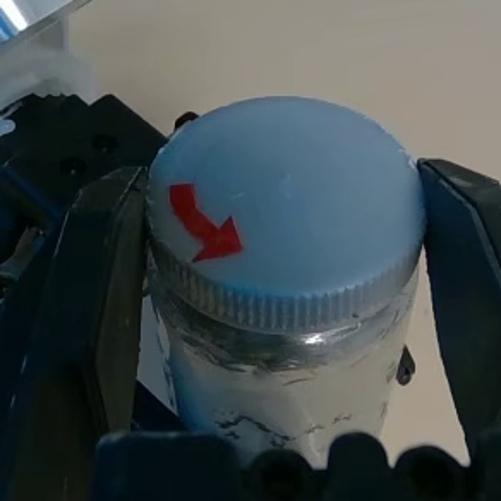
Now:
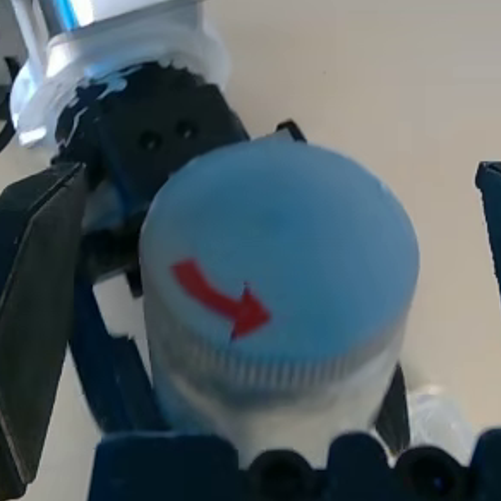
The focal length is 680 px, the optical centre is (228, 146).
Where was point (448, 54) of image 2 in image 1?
[297, 21]
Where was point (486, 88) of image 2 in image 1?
[338, 50]
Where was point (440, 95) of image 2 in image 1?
[293, 64]
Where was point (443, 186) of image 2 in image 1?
hidden
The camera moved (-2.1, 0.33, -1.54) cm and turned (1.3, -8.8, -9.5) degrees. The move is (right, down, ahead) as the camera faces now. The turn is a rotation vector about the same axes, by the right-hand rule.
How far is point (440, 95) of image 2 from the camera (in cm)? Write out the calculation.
Match in image 1: (293, 64)
Lens distortion: small
With the camera's turn undone = (293, 64) rotated by (-1.3, 8.8, 9.5) degrees = (412, 98)
Shift in x = 412 - 440 = -28 px
Pixels from centre = 412 - 228 = 184 px
Depth = (focal length * move right - pixels from centre * move ahead) / shift = (680 * (-2.1) - 184 * (-1.54)) / (-28) = (-1428 - (-283.36)) / (-28) = -1144.64 / (-28) = 40.9 cm
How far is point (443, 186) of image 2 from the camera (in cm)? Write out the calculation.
Match in image 1: hidden, so can't triangulate
Depth by eye ~ 35.4 cm
